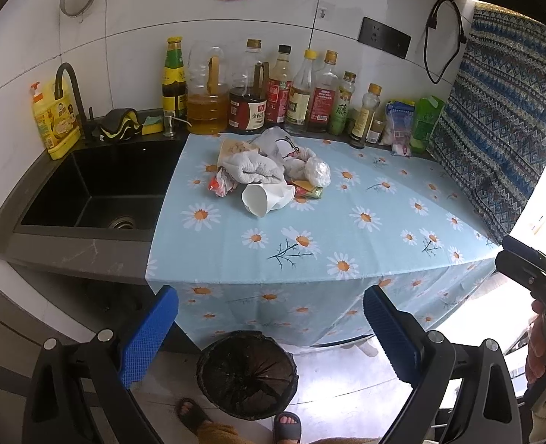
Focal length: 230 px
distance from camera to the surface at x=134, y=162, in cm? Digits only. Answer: 55.6
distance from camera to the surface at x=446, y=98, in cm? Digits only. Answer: 58.9
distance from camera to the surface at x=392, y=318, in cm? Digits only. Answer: 8.1
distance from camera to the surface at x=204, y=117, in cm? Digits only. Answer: 53.1
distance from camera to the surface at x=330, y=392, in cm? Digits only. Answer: 87.8
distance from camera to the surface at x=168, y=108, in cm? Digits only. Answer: 52.4
